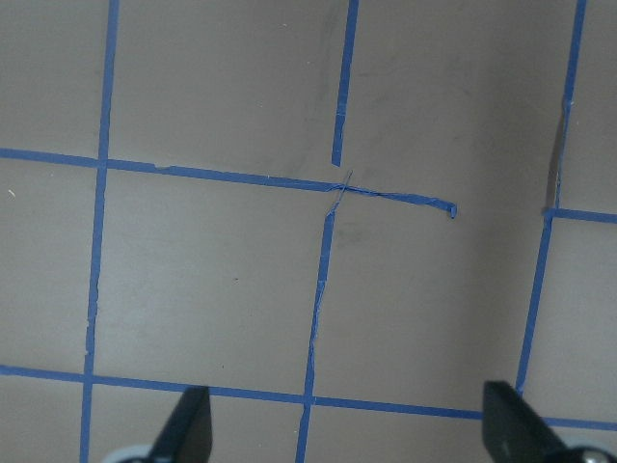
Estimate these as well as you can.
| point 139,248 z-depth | 48.0 centimeters |
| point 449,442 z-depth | 51.1 centimeters |
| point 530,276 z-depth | 49.2 centimeters |
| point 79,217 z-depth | 47.5 centimeters |
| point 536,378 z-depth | 50.5 centimeters |
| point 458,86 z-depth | 46.8 centimeters |
